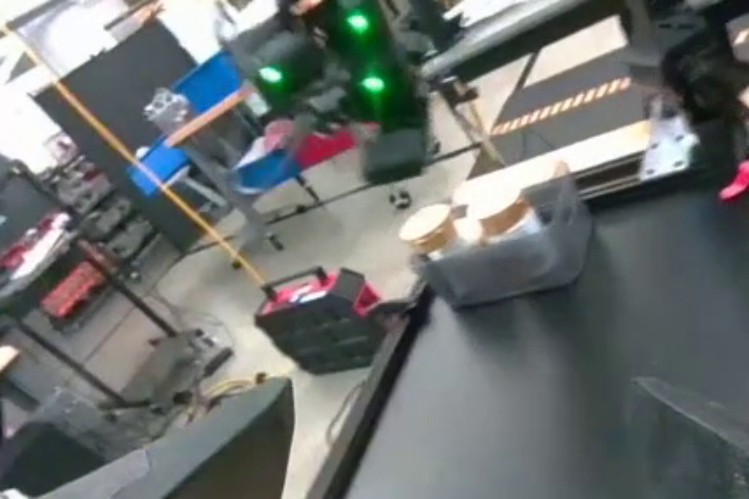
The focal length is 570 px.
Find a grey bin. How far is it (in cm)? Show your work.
Location: (482, 275)
Endpoints: (444, 298), (587, 212)
Size in the image = sqrt((587 - 444)^2 + (298 - 212)^2) = 167 px
Actual size: about 18.8 cm
Distance = focal length * actual size / size in the image = 570 * 18.8 / 167 = 64.2 cm
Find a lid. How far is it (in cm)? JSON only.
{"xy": [427, 231], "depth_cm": 63.5}
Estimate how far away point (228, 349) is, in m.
3.22
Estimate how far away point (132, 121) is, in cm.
408.9
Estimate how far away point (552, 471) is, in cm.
45.9
